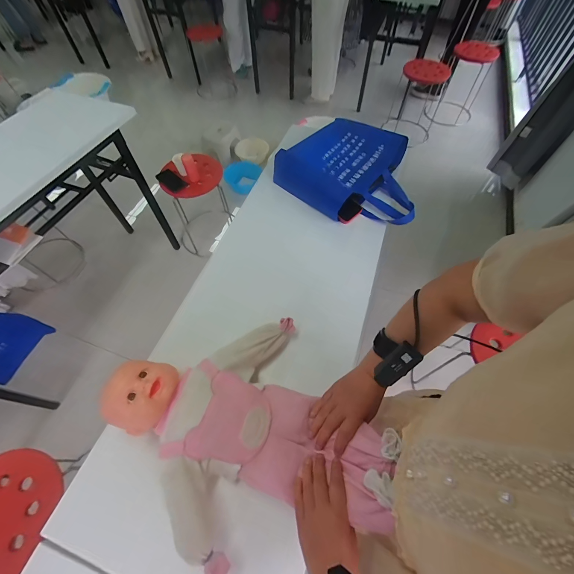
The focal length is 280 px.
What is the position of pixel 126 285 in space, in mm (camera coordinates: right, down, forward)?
(-1096, -7, 1911)

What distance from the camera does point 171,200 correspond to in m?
1.418

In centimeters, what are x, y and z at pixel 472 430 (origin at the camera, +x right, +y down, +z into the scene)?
(14.9, 11.6, 22.6)

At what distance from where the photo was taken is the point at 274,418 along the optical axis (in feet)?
1.490

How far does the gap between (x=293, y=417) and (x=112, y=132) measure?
1266 mm

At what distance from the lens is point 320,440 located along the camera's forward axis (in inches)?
17.61

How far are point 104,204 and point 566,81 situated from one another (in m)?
2.493

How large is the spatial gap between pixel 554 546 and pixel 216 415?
1.281ft

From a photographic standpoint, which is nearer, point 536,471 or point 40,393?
point 536,471

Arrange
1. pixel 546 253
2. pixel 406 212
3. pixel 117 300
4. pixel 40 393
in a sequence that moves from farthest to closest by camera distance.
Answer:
pixel 117 300 → pixel 40 393 → pixel 406 212 → pixel 546 253

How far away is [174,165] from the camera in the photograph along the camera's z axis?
4.529 feet

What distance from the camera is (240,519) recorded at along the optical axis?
44.7 centimetres

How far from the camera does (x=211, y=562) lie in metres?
0.377

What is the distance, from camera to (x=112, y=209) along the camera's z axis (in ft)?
5.666

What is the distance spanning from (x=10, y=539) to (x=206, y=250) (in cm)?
136.0

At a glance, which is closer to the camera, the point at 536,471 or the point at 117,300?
the point at 536,471

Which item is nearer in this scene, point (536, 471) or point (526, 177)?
point (536, 471)

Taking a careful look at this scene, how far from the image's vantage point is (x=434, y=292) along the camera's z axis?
38.0cm

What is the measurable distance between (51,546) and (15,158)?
1.317m

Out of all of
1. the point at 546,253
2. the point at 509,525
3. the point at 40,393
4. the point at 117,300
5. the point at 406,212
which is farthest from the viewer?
the point at 117,300

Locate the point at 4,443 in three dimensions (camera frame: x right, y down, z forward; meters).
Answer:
(-1.349, 0.745, 1.335)

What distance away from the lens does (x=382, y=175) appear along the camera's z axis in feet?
2.769

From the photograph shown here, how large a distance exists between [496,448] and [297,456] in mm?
311
